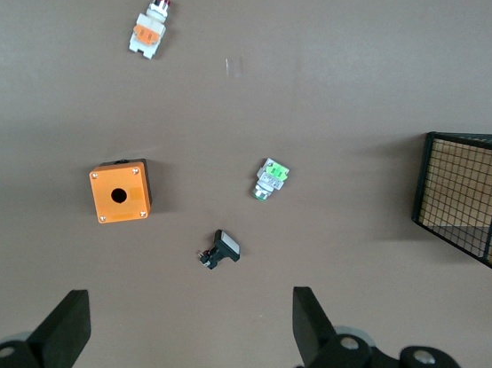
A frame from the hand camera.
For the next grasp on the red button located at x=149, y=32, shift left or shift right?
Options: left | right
left
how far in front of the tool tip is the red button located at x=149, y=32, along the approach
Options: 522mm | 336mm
336mm
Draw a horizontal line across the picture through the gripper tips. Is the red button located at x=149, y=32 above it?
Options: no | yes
yes
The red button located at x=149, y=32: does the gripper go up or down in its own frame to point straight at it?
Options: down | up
up
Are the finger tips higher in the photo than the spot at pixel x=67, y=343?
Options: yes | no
yes
